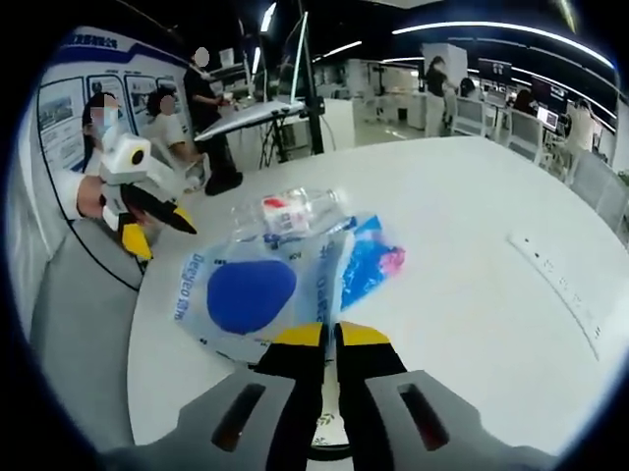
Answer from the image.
What's the range from the camera to the spot at pixel (x=392, y=67) in inches? Number only. Answer: 143.2
Checking: how far is the spot at pixel (x=392, y=67) from the bottle at (x=285, y=211) in inches? Number only. Answer: 210.8
How far away from the viewer does the bottle at (x=285, y=211) sit in inches? Number only. Answer: 10.1
If you measured straight from the spot at pixel (x=178, y=324) to the wrapper at (x=371, y=260) with a ruler, what would you get in inches? Number only. Answer: 9.3
Taking depth into account, what's the distance between the spot at pixel (x=438, y=219) and the spot at pixel (x=348, y=118) in inches? Number only. Answer: 70.5
How far is the spot at pixel (x=200, y=302) to the spot at pixel (x=447, y=367) in inches? Number only. Answer: 10.1
Work out how far the wrapper at (x=371, y=260) is from the camera's viewpoint. (in inches) Number only. Answer: 8.8
For the spot at pixel (x=447, y=367) and the spot at pixel (x=178, y=324), whose distance to the camera is larger? Answer: spot at pixel (x=178, y=324)
